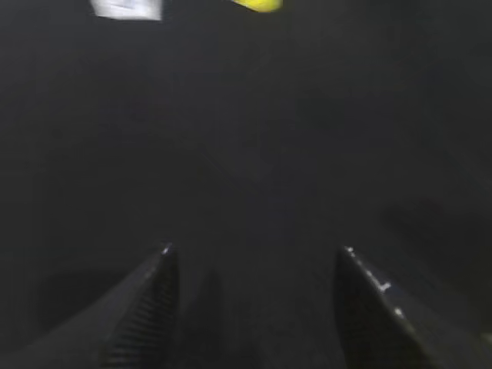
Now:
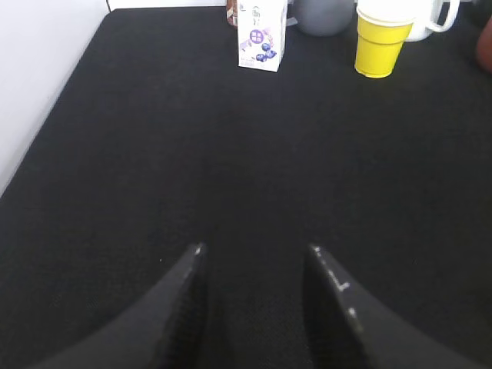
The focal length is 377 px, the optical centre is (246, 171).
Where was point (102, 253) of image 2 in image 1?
[3, 277]
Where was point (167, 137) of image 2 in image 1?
[52, 122]
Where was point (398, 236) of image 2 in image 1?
[320, 181]
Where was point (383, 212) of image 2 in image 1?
[302, 159]
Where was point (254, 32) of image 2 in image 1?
out of view
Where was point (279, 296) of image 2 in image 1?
[213, 273]
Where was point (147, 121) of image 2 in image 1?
[23, 106]
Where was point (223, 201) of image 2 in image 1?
[134, 185]
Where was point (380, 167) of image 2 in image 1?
[292, 112]
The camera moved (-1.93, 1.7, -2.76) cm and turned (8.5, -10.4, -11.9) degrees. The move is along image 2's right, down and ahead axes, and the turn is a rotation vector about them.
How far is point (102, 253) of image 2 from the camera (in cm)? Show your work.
In image 1: (3, 277)
Lens distortion: small
Without the rotation = (3, 277) rotated by (-8.5, 10.4, 11.9) degrees = (62, 282)
Shift in x = 62 − 102 = -40 px
Pixels from centre = 62 − 246 = -184 px
Depth = (focal length × move right − pixels from centre × move ahead) ÷ shift = (377 × (-1.93) − (-184) × (-2.76)) ÷ (-40) = (-727.61 − 507.84) ÷ (-40) = -1235.45 ÷ (-40) = 30.9 cm
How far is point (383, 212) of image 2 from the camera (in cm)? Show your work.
In image 1: (302, 159)
Lens distortion: small
Without the rotation = (302, 159) rotated by (-8.5, 10.4, 11.9) degrees = (371, 236)
Shift in y = 236 − 212 = 24 px
Pixels from centre = 236 − 171 = 65 px
Depth = (focal length × move down − pixels from centre × move ahead) ÷ shift = (377 × 1.7 − 65 × (-2.76)) ÷ 24 = (640.9 − (-179.4)) ÷ 24 = 820.3 ÷ 24 = 34.2 cm
